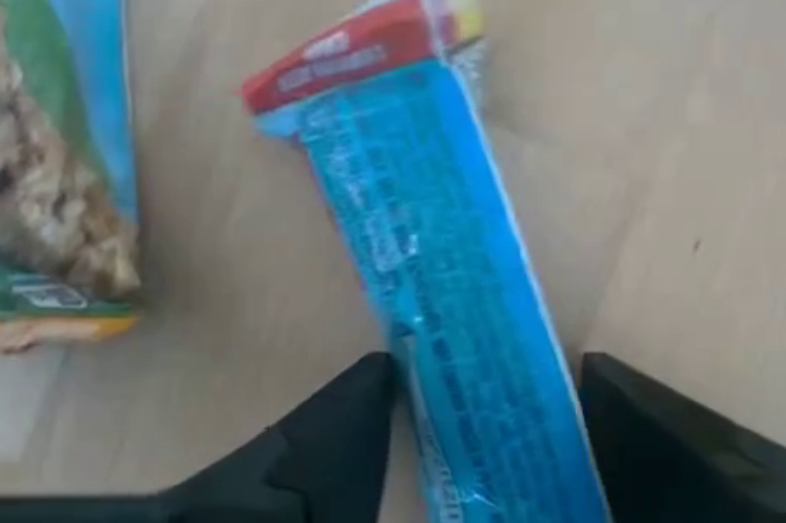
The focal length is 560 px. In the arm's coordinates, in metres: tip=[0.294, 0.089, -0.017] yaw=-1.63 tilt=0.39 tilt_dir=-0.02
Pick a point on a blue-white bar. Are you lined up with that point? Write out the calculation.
Blue-white bar: at (437, 247)
Where the gripper would land: (490, 393)
Error right in the picture ≈ -0.010 m
Error up in the picture ≈ 0.024 m
Picture right, in the arm's axes = (cos(yaw), sin(yaw)) = (cos(-1.63), sin(-1.63)) = (-0.059, -0.998)
Picture up, in the arm's axes = (-sin(yaw), cos(yaw)) = (0.998, -0.059)
Move = error right · picture right + error up · picture up = -0.010 · (-0.059, -0.998) + 0.024 · (0.998, -0.059) = (0.025, 0.009) m
Goal = tip + move = (0.294, 0.089) + (0.025, 0.009) = (0.319, 0.098) m
Length of the move = √(0.025² + 0.009²) = 0.027 m
Lined up (within 0.02 m)? 0.027 ≥ 0.02, so no
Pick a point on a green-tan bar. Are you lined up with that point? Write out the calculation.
Green-tan bar: at (28, 193)
Where the gripper would land: (490, 393)
Error right in the picture ≈ -0.073 m
Error up in the picture ≈ 0.034 m
Picture right, in the arm's axes = (cos(yaw), sin(yaw)) = (cos(-1.63), sin(-1.63)) = (-0.059, -0.998)
Picture up, in the arm's axes = (-sin(yaw), cos(yaw)) = (0.998, -0.059)
Move = error right · picture right + error up · picture up = -0.073 · (-0.059, -0.998) + 0.034 · (0.998, -0.059) = (0.038, 0.071) m
Goal = tip + move = (0.294, 0.089) + (0.038, 0.071) = (0.332, 0.160) m
Length of the move = √(0.038² + 0.071²) = 0.081 m
Lined up (within 0.02 m)? 0.081 ≥ 0.02, so no
